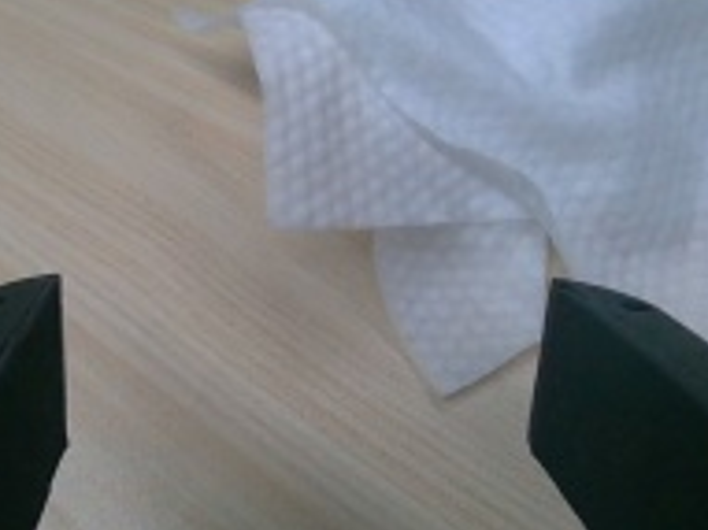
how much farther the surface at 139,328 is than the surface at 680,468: 7 cm.
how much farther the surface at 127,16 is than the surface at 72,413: 5 cm.
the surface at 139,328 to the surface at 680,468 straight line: 10 cm.
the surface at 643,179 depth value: 15 cm.
